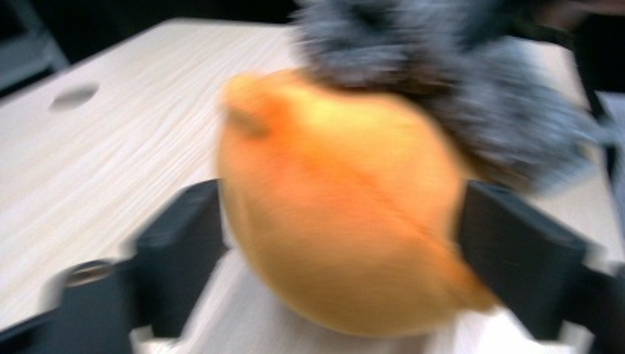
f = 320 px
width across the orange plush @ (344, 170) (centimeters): 7.1
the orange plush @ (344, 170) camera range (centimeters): 8.4
